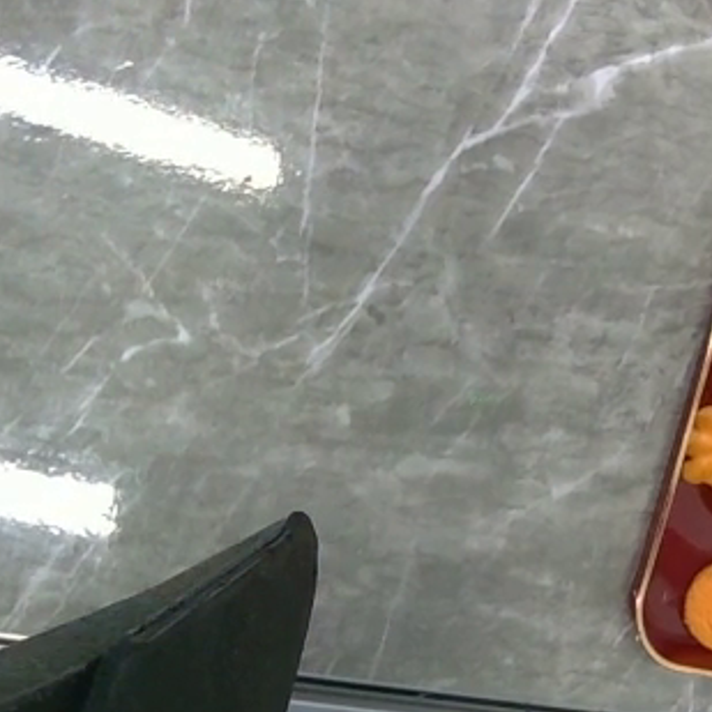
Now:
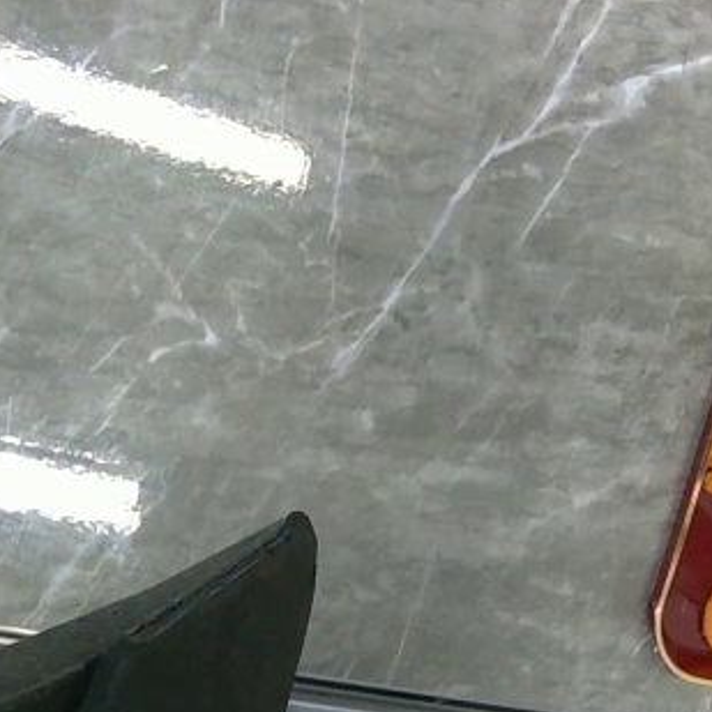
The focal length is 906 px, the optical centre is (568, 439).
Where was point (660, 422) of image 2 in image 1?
[636, 412]
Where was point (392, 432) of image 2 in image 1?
[369, 426]
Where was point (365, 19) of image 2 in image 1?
[332, 13]
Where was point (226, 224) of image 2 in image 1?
[197, 221]
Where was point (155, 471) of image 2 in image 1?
[130, 471]
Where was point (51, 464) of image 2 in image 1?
[24, 465]
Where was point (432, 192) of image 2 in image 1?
[403, 186]
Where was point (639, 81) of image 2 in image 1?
[608, 72]
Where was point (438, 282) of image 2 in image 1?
[412, 276]
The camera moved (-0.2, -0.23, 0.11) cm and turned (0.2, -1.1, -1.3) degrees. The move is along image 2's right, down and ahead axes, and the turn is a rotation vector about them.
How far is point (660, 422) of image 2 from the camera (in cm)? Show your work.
In image 1: (636, 412)
Lens distortion: small
Without the rotation = (636, 412) rotated by (-0.2, 1.1, 1.3) degrees = (654, 417)
Shift in x = 654 - 660 = -6 px, too small to triangulate
Depth by eye ≈ 39.5 cm
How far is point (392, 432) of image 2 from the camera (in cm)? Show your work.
In image 1: (369, 426)
Lens distortion: small
Without the rotation = (369, 426) rotated by (-0.2, 1.1, 1.3) degrees = (387, 425)
Shift in y = 425 - 432 = -7 px, too small to triangulate
Depth by eye ≈ 35.5 cm
